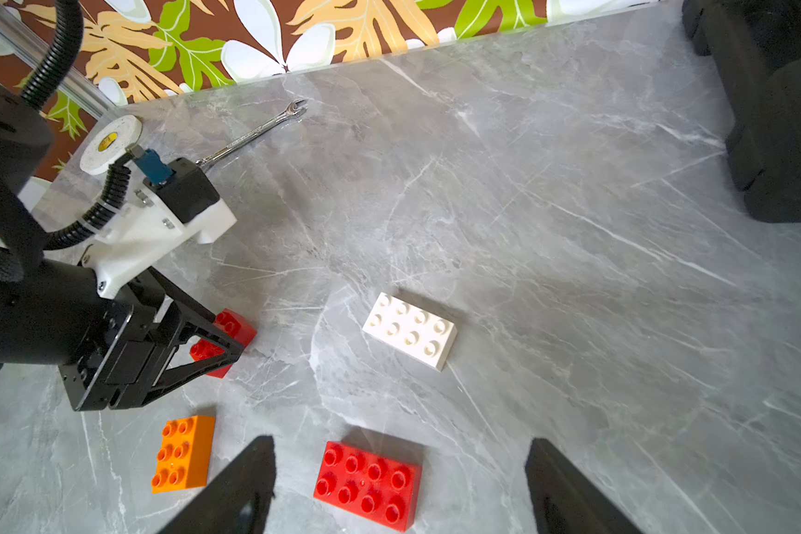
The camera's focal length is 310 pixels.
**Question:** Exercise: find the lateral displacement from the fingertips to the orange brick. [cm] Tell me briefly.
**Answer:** 16.9 cm left or so.

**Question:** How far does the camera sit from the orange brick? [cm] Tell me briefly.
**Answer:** The orange brick sits about 24.2 cm away.

